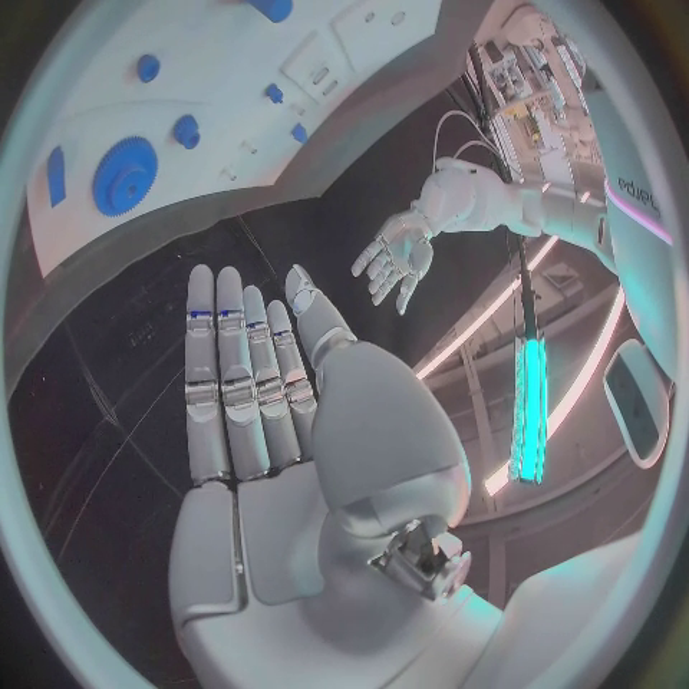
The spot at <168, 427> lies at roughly 19.9 inches from the camera.
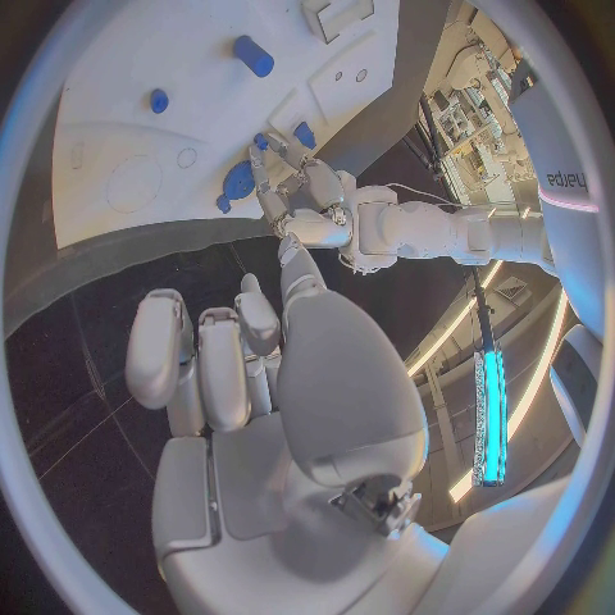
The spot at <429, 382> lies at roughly 84.0 inches from the camera.
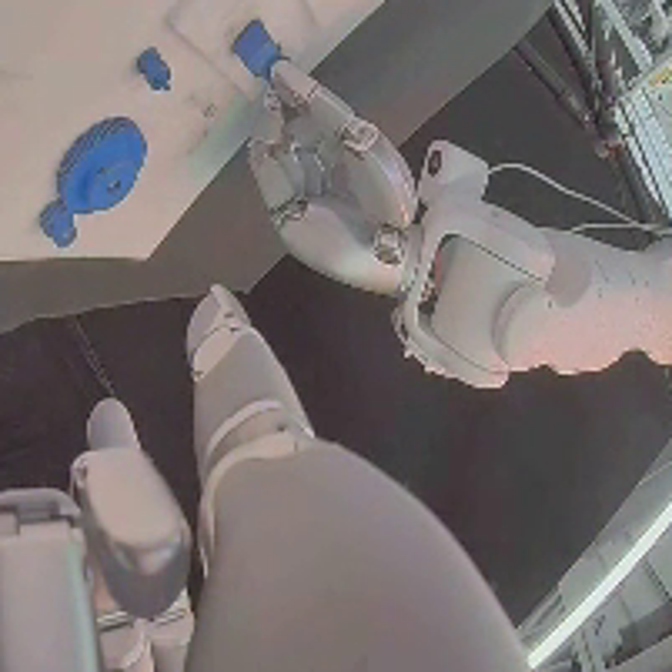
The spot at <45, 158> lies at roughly 8.8 inches from the camera.
